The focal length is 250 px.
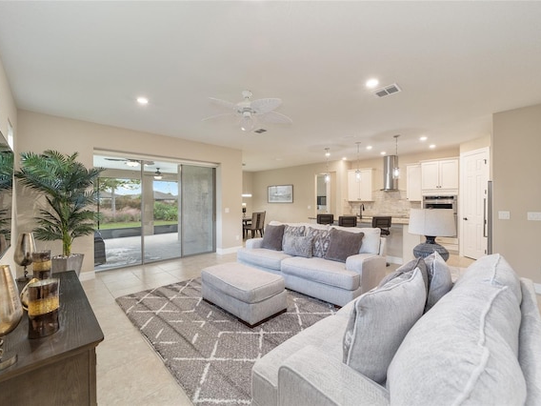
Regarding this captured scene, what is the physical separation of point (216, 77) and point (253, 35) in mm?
854

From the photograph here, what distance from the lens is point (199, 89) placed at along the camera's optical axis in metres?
3.13

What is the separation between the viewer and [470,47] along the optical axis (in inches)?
87.0

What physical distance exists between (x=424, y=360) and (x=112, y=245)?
5.89 meters

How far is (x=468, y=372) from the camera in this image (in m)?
0.56

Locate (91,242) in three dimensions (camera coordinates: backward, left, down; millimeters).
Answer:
(-4458, 3122, 693)

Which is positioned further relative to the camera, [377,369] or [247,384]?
[247,384]

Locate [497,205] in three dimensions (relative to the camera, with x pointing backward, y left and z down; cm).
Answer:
(-385, -360, 4)

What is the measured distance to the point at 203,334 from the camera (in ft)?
8.29

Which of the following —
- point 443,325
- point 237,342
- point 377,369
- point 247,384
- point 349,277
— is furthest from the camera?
point 349,277

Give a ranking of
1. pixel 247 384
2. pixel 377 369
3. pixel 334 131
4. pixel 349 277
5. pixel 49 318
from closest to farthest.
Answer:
pixel 377 369 → pixel 49 318 → pixel 247 384 → pixel 349 277 → pixel 334 131

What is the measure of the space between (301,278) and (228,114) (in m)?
2.35

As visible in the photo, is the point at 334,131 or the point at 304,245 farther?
the point at 334,131

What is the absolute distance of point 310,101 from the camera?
347 cm

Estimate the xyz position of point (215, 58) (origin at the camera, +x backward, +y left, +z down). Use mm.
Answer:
(-2469, 535, -1421)

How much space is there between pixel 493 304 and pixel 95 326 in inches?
71.8

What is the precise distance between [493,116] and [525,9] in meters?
2.71

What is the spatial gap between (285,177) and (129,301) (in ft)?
25.2

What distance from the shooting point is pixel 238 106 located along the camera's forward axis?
9.17 ft

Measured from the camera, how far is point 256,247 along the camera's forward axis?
4.47 metres

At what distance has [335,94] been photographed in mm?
3244

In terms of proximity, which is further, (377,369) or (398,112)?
(398,112)

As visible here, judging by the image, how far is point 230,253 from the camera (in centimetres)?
642
